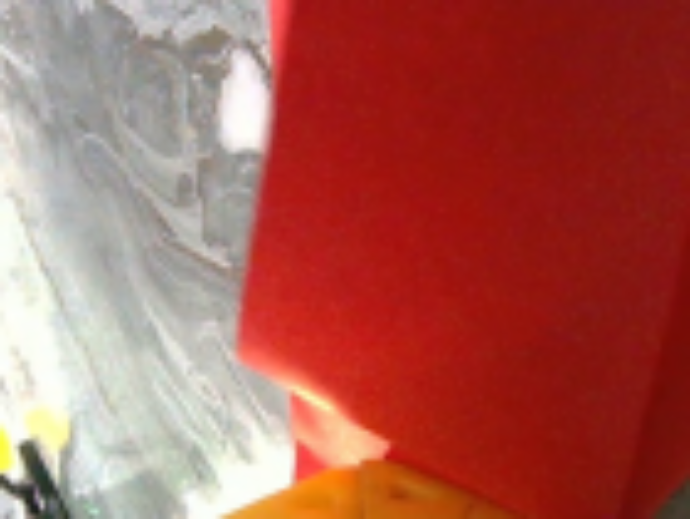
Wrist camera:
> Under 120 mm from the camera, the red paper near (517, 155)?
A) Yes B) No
A) Yes
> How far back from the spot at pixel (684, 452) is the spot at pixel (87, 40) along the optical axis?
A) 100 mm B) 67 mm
A) 100 mm
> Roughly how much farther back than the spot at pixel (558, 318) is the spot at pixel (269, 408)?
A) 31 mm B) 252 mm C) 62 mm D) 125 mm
C) 62 mm
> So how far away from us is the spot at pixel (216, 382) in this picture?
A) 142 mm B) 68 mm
A) 142 mm
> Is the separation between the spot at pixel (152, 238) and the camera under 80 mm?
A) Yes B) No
B) No
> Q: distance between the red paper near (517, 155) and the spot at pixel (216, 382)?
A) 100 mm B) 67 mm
A) 100 mm
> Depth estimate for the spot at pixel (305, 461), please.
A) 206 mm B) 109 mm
B) 109 mm
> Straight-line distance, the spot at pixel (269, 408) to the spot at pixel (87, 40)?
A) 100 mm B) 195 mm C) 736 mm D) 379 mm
A) 100 mm
